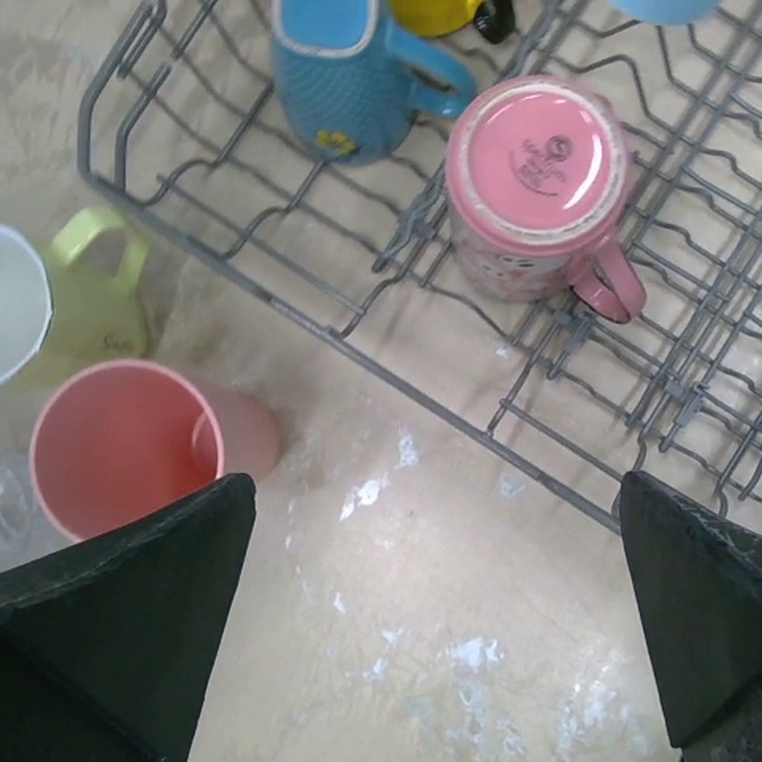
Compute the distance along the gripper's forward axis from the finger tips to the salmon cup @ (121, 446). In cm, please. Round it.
12
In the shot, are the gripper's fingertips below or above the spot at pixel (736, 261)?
below
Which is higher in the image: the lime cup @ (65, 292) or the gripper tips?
the lime cup @ (65, 292)
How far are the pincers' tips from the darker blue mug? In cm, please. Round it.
25
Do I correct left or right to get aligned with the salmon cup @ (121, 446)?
left
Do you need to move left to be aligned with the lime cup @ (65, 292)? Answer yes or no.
yes
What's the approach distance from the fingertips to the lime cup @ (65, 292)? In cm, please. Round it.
16
